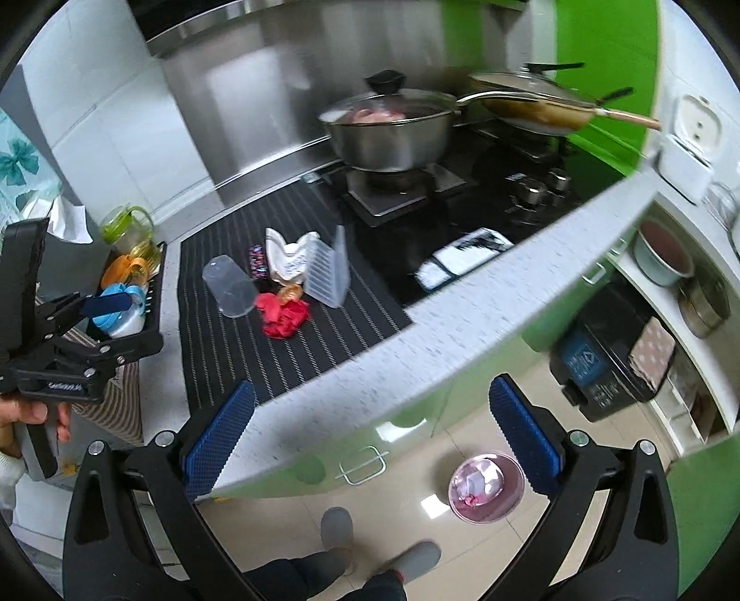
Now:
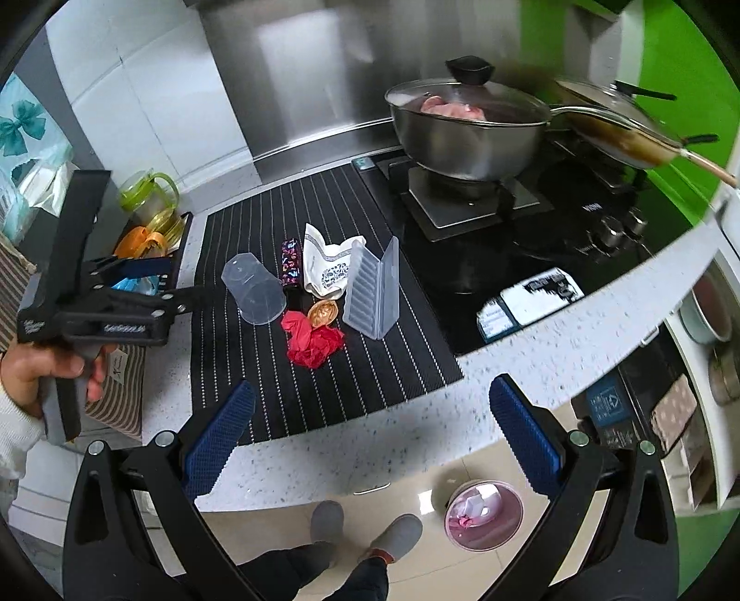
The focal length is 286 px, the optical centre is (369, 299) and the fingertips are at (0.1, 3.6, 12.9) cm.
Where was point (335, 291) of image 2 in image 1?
[297, 276]
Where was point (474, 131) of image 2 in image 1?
[390, 130]
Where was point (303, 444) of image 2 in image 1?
[286, 403]
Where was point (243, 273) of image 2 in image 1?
[220, 271]
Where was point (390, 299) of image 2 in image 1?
[342, 274]
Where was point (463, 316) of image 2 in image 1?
[405, 276]
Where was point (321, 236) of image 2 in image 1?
[281, 237]
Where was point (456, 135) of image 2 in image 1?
[379, 137]
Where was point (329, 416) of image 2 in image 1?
[305, 374]
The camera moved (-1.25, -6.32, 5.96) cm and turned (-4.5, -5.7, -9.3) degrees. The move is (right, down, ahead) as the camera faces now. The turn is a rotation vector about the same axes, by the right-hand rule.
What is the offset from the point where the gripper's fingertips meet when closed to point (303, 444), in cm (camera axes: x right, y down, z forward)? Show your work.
Match in image 1: (286, 403)
Lens distortion: too large to triangulate
Depth by eye: about 24.5 cm
Right of the camera: about -6.3 cm
Down from the camera: about 14.0 cm
Offset = (right, down, depth) - fingertips = (-6.3, 14.0, 24.5) - (0.1, 3.6, 12.9) = (-6.4, 10.4, 11.6) cm
Is that point where the fingertips would close? no
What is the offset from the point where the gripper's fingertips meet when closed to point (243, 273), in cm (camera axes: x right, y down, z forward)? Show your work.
Match in image 1: (220, 271)
Lens distortion: too large to triangulate
Depth by eye: about 28.1 cm
Right of the camera: about -13.4 cm
Down from the camera: about -2.7 cm
Offset = (right, down, depth) - fingertips = (-13.4, -2.7, 28.1) - (0.1, 3.6, 12.9) = (-13.5, -6.3, 15.2) cm
Is that point where the fingertips would close? no
